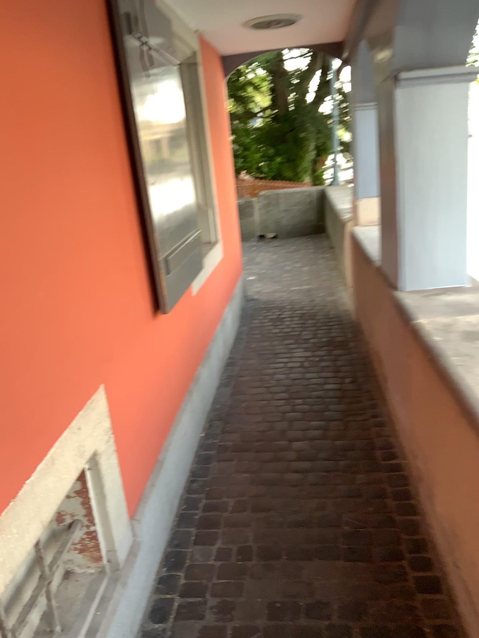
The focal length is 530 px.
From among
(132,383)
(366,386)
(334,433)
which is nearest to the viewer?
(132,383)

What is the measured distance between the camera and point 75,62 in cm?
155

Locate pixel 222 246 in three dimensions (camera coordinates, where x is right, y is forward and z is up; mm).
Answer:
(-141, 4082, 540)

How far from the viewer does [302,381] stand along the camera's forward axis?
3.32m

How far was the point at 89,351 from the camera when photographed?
4.97ft

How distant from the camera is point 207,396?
310cm

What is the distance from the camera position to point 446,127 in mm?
2266

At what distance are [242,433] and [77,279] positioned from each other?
5.15 ft

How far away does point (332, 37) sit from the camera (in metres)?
4.05

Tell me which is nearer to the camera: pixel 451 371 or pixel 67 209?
pixel 67 209

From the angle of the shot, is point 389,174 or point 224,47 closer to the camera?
point 389,174

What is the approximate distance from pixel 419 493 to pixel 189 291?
4.71 feet

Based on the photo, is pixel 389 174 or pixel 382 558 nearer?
pixel 382 558

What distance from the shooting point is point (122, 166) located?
6.23ft

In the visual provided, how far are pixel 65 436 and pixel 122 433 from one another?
1.32 ft

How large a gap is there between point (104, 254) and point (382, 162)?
4.91ft

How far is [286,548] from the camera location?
1960 mm

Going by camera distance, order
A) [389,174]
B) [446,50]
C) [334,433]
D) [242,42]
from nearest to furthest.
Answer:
[446,50]
[389,174]
[334,433]
[242,42]

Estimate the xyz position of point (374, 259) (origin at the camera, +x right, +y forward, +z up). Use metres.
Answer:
(0.85, 3.38, 0.37)

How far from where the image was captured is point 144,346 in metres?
2.03

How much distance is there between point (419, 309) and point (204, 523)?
124cm

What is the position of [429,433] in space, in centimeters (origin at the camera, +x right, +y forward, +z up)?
(65, 185, -40)

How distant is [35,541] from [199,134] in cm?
272
